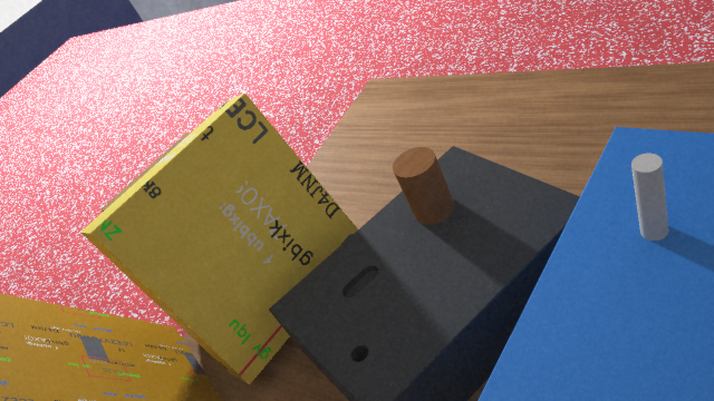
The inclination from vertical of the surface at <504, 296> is 1 degree.
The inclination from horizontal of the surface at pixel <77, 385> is 61 degrees.
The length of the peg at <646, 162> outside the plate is 3 cm.
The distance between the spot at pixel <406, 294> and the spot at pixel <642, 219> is 11 cm.
